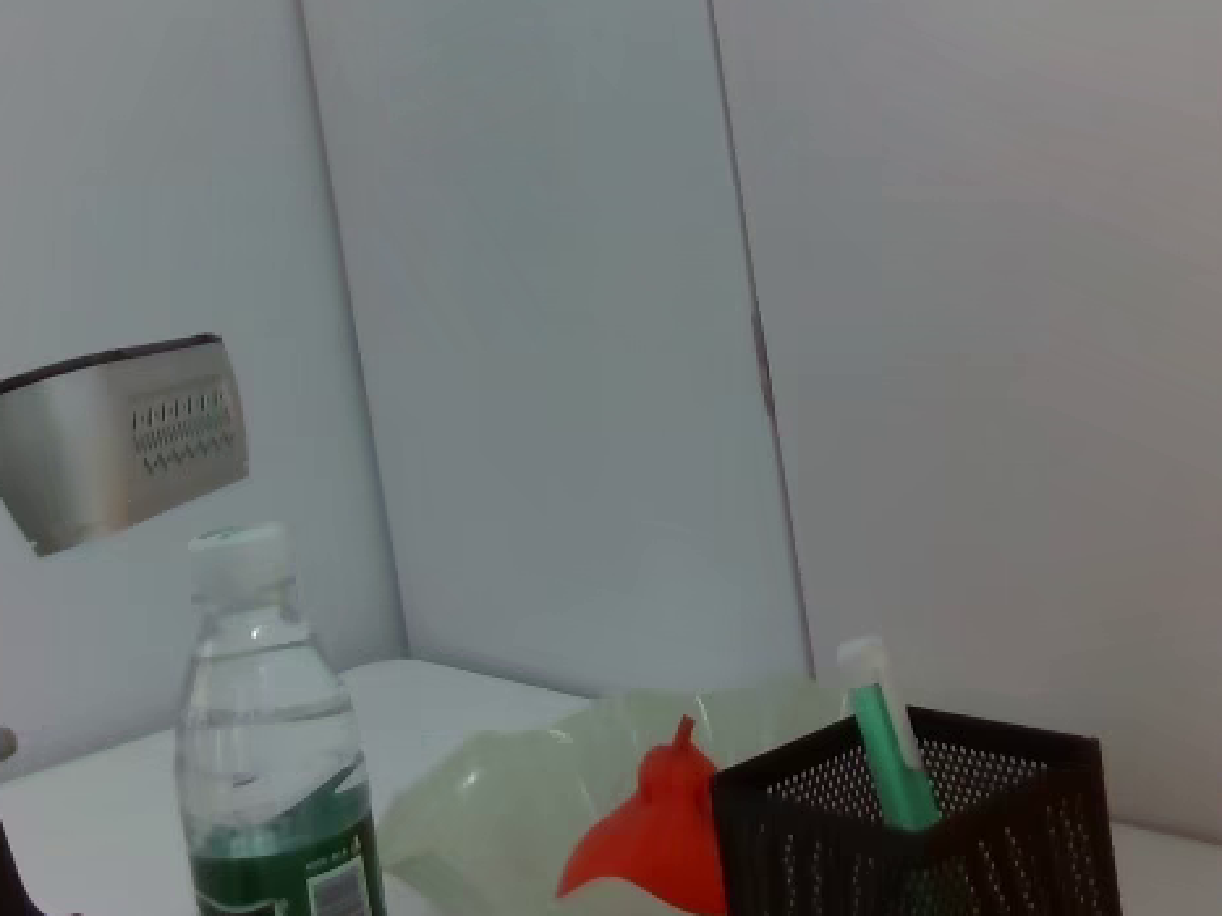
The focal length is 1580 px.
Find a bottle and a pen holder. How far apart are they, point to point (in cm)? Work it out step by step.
Bottle: at (270, 770), depth ≈ 49.2 cm
Pen holder: at (1013, 862), depth ≈ 37.6 cm
Offset across the image ≈ 19.7 cm
Depth offset = 49.2 - 37.6 = 11.6 cm
Distance = √(offset across the image² + depth offset²) = √(19.7² + 11.6²) = 22.9 cm
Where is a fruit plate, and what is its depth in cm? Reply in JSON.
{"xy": [480, 836], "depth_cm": 60.9}
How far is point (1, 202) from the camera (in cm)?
93.1
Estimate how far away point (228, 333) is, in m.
1.010
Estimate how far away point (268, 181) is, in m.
1.028
